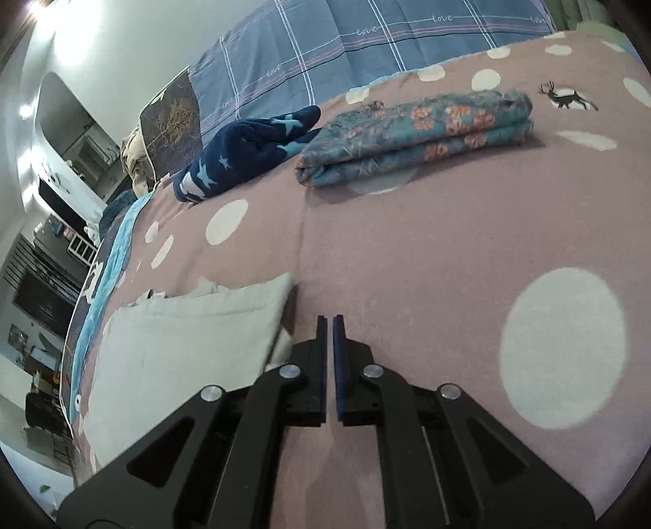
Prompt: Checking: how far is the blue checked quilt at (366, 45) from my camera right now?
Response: The blue checked quilt at (366, 45) sits about 54.4 centimetres away.

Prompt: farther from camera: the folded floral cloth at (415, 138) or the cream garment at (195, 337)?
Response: Looks like the cream garment.

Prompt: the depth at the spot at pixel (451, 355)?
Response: Close to 9.6 centimetres.

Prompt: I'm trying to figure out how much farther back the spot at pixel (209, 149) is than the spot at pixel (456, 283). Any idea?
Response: The gap is 22.8 centimetres.

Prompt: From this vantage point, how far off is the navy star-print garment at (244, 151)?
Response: The depth is 30.6 centimetres.

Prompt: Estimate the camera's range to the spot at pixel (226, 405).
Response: Depth: 6.4 centimetres.

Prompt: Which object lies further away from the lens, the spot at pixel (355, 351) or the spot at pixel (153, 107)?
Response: The spot at pixel (153, 107) lies farther out.

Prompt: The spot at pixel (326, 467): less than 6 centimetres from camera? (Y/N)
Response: N.

